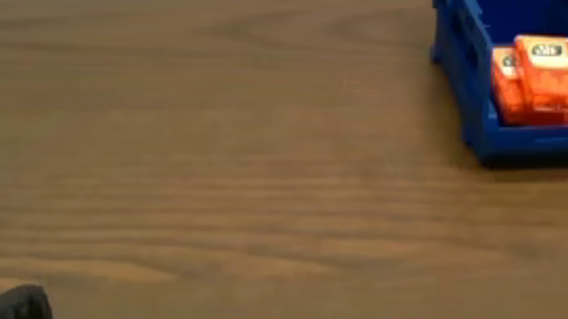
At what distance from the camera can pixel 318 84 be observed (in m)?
0.46

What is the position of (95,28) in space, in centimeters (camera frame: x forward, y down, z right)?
(53.5, -10.3, -14.4)

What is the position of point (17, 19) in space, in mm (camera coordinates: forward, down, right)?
(548, -111, -206)

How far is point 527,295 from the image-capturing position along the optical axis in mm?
311

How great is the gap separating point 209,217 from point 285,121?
0.09 metres

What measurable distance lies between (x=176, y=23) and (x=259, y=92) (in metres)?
0.13

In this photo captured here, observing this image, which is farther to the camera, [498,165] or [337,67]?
[337,67]

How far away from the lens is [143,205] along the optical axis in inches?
14.65

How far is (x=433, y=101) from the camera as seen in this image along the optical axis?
44.0 cm

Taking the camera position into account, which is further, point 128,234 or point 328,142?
point 328,142

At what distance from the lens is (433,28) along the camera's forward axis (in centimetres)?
52.1

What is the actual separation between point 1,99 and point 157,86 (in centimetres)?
9.8

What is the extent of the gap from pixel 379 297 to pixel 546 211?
0.356 feet

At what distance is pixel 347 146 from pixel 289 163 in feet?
0.12

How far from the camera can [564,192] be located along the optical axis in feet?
1.19

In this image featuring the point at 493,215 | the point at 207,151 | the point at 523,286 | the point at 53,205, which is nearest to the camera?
the point at 523,286

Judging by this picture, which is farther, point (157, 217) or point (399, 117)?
point (399, 117)

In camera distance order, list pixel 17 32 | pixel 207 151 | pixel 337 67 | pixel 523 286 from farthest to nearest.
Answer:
pixel 17 32 > pixel 337 67 > pixel 207 151 > pixel 523 286

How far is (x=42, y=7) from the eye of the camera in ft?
1.85

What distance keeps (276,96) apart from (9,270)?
0.19 m

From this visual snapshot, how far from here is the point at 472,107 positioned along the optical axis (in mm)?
374

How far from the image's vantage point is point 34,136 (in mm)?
424

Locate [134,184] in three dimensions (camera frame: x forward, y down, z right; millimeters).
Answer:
(386, 13, -80)
